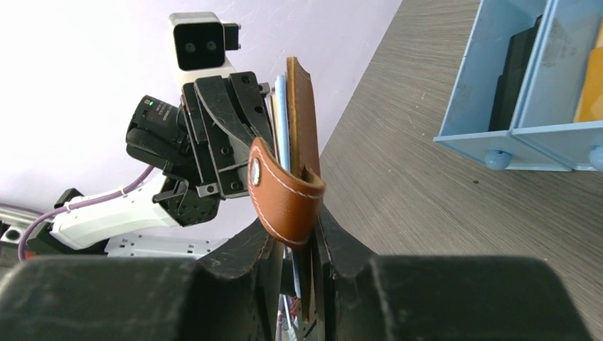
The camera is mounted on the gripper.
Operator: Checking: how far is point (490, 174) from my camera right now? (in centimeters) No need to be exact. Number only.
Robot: 31
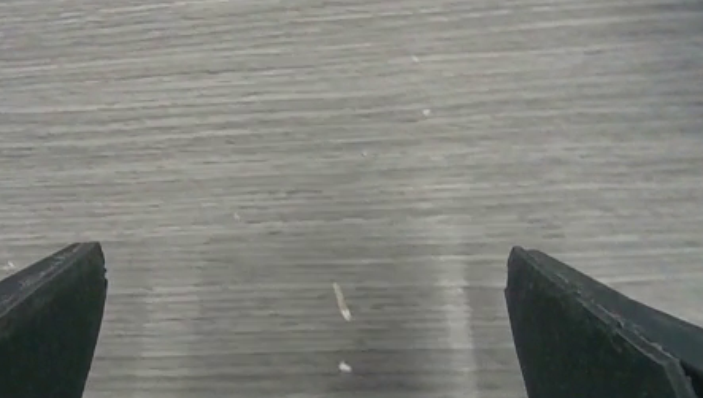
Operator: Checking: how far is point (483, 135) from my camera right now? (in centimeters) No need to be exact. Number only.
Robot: 21
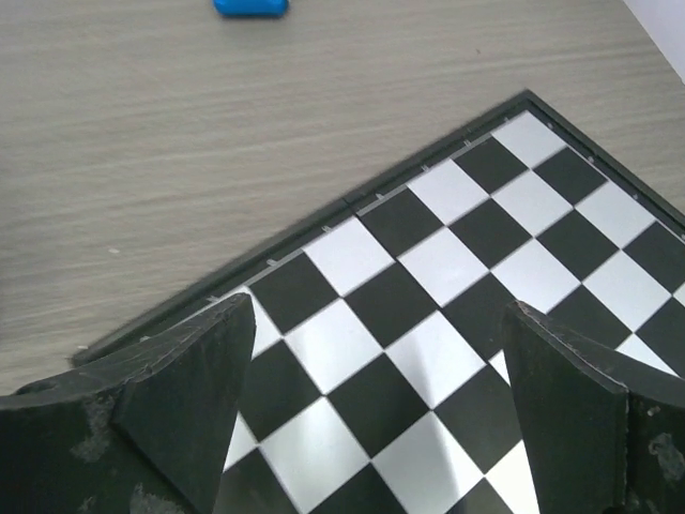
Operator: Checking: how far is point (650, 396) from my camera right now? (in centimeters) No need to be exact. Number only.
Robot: 7
